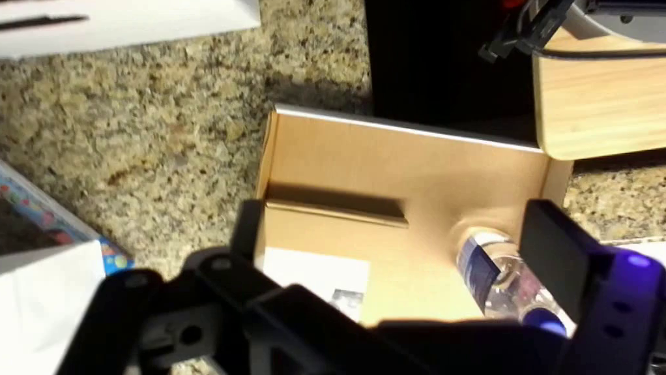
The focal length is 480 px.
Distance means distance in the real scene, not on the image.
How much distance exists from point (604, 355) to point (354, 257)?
1.599 ft

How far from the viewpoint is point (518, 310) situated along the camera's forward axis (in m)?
0.448

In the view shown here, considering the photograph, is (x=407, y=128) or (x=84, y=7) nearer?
(x=84, y=7)

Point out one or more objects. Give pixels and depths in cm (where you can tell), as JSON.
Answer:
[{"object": "shallow tan cardboard tray", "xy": [474, 172], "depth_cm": 55.9}, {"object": "clear bottle", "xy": [503, 279]}, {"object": "wooden board", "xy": [631, 107], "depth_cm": 48.1}, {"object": "speckled countertop", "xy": [160, 107], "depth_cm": 52.8}]

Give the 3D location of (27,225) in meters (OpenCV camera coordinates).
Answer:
(-0.351, 0.044, 0.534)

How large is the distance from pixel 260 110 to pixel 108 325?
460 mm

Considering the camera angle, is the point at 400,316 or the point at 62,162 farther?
the point at 400,316

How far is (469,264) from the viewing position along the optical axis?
1.774 ft

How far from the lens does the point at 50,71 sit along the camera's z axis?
1.680 ft

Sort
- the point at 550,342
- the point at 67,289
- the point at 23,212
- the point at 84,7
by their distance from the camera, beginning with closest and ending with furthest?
the point at 550,342
the point at 84,7
the point at 67,289
the point at 23,212

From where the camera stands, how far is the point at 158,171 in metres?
0.545

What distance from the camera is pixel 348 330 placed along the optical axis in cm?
8.8

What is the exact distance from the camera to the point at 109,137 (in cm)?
53.2

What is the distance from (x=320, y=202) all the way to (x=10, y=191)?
1.136ft

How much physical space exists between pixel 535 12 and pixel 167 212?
0.444 m

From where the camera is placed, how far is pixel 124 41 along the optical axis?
47.9 cm

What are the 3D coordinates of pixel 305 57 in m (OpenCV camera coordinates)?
(-0.031, -0.144, 0.525)

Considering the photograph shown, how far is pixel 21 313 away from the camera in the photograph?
39.2cm
